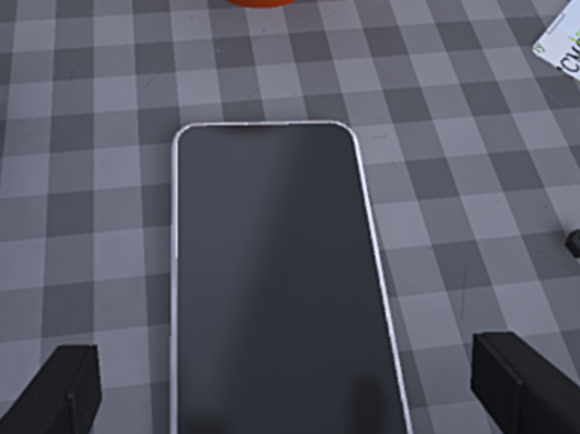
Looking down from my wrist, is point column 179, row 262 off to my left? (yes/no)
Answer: Yes
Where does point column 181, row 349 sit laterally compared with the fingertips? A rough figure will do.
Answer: 3 cm left
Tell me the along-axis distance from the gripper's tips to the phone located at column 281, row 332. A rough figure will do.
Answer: 5 cm
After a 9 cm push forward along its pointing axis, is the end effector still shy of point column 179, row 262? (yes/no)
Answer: No
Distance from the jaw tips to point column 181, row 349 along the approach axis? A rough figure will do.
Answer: 4 cm
